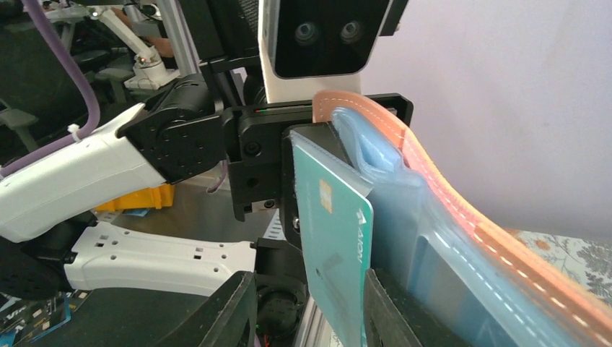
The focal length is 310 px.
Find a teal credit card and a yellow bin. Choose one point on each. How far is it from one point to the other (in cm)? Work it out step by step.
Teal credit card: pixel (332, 189), depth ~ 10.3 cm
Yellow bin: pixel (149, 198), depth ~ 64.0 cm
Gap across the image ~ 33.8 cm
Depth gap = 64.0 - 10.3 = 53.7 cm
Straight-line distance = sqrt(gap across the image**2 + depth gap**2) = sqrt(33.8**2 + 53.7**2) = 63.5 cm
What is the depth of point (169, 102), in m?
0.223
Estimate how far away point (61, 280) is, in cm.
32.5
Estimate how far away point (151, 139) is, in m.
0.228
